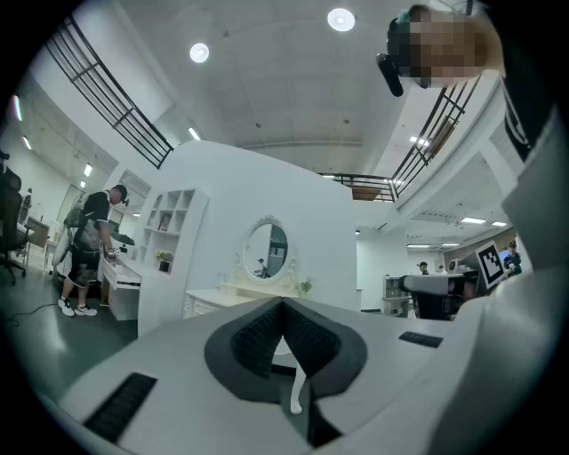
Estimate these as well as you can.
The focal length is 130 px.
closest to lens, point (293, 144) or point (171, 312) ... Point (171, 312)
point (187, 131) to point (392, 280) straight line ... 27.0 feet
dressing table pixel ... (222, 299)
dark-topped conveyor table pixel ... Not in the image
